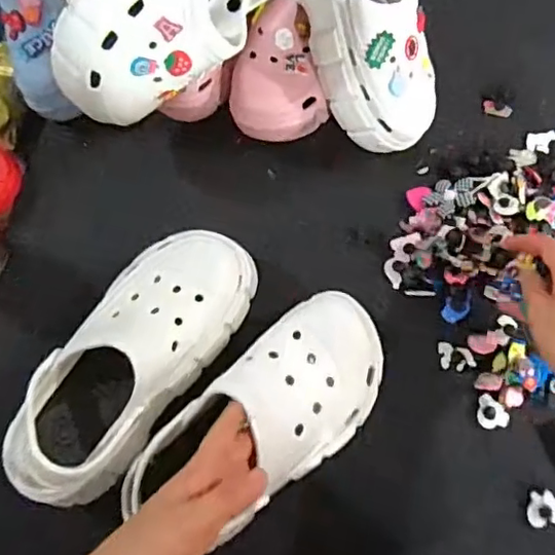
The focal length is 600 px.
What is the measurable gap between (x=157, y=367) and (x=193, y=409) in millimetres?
43

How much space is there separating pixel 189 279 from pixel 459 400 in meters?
0.267

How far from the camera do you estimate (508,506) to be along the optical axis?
0.547 meters

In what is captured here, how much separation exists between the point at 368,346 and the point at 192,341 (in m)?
0.148

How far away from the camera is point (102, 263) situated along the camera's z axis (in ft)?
2.172

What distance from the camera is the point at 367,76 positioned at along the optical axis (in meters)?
0.531

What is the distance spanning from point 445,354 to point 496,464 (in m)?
0.098

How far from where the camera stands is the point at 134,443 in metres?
0.544

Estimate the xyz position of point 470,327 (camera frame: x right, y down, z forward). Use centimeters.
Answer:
(18.3, 4.1, 57.2)

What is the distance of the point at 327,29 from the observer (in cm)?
53.6

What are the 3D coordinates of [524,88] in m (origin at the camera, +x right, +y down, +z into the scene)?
(0.280, -0.213, 0.627)

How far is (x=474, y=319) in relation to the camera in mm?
571

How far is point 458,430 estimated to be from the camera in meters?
0.566

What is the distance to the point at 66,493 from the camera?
0.514 meters

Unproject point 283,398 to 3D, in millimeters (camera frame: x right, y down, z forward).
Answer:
(7, 87, 491)

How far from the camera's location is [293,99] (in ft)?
1.909

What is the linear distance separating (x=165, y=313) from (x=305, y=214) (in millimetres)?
192
